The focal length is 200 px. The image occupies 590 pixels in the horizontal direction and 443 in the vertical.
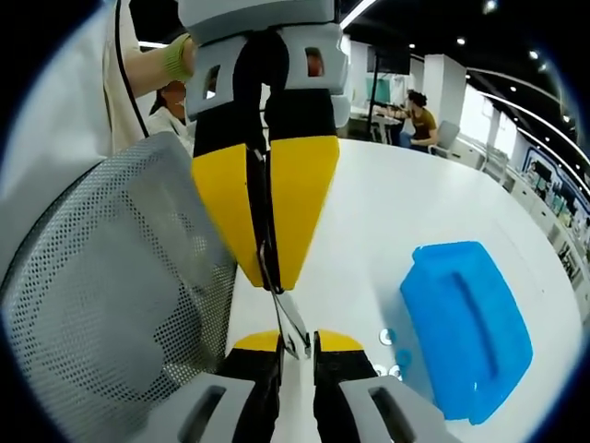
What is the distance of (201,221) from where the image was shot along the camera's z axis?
0.200 metres

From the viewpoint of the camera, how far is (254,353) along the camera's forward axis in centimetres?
7.4

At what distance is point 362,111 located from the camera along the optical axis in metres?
1.804

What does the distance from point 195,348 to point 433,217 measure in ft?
1.313

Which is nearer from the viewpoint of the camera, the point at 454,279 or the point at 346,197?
the point at 454,279

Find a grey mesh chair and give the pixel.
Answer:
(120, 278)

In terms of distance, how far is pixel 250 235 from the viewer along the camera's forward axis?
0.182 ft

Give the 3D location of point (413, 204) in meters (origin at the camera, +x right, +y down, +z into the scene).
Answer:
(0.210, -0.058, 0.306)

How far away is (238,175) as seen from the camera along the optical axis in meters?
0.054

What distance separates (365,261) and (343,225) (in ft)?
0.211

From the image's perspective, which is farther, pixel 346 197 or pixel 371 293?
pixel 346 197

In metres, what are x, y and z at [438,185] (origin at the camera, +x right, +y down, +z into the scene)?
(0.355, -0.127, 0.385)

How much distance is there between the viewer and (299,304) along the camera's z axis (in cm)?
16.9

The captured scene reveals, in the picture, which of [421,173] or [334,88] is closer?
[334,88]

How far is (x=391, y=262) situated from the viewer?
0.680 ft

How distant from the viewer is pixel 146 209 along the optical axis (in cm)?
14.9

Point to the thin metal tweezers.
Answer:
(296, 326)

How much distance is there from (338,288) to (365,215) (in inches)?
5.33

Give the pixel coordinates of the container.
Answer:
(466, 322)

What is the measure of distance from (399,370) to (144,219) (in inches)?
10.78
